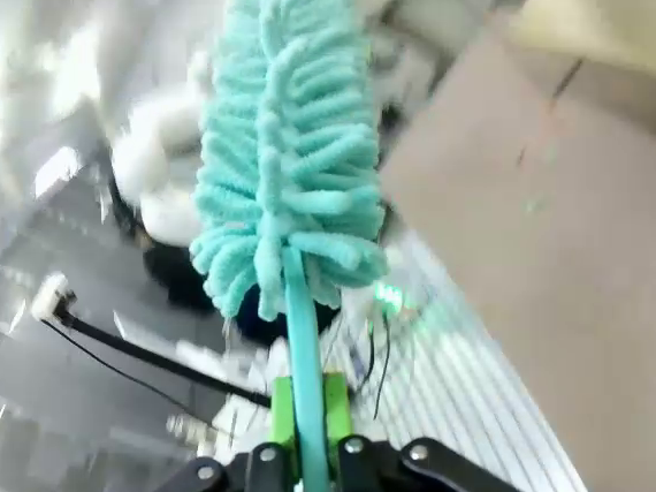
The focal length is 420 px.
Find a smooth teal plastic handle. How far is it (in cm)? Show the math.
Location: (307, 393)
Edge pixels: (292, 395), (322, 393)
Span in the image = sqrt((322 - 292)**2 + (395 - 393)**2) = 30 px
True span ~ 1.0 cm
Depth = focal length * true span / span in the image = 420 * 1.0 / 30 = 14.0 cm
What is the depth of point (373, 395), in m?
0.932
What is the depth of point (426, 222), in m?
0.816
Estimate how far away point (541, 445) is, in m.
0.540
